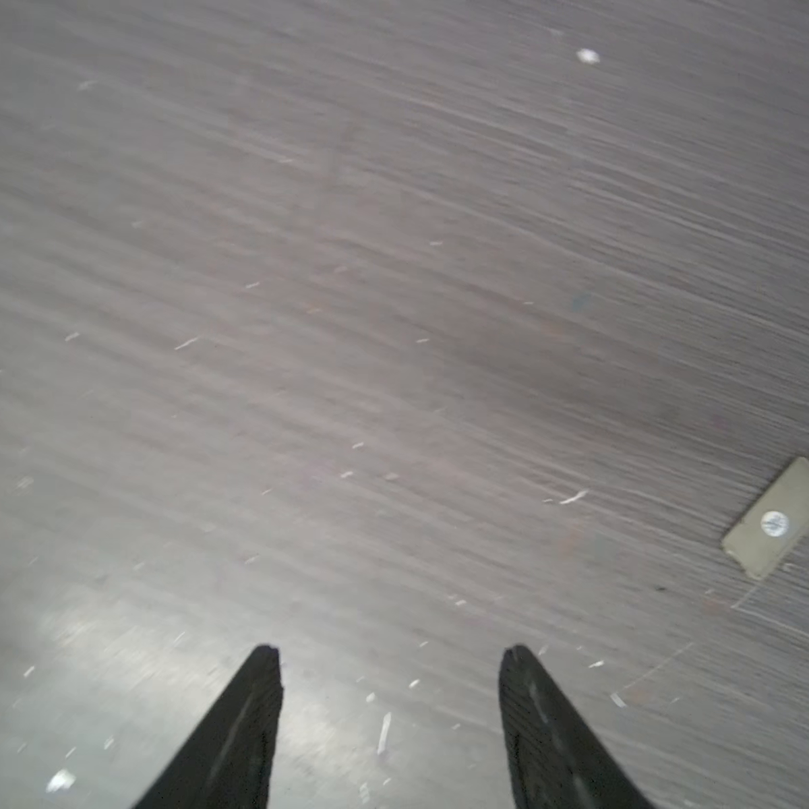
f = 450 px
the grey cover seen at (783, 518) from gripper fingertips (inches): 9
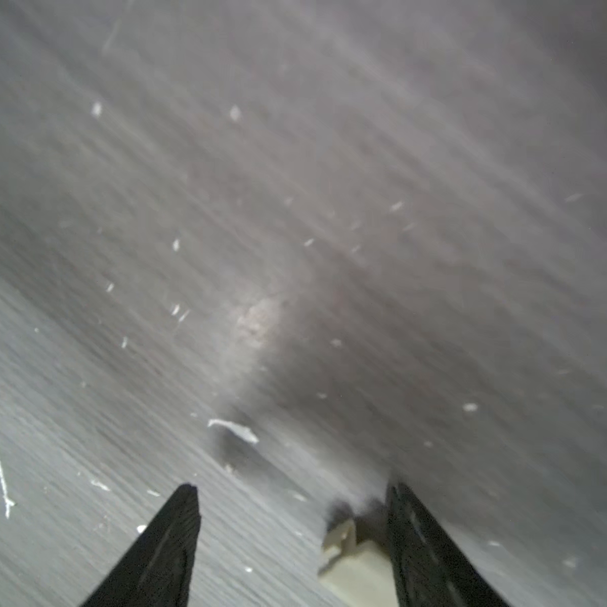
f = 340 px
the cover plate seen at (348, 552) from gripper fingertips (inches): 1
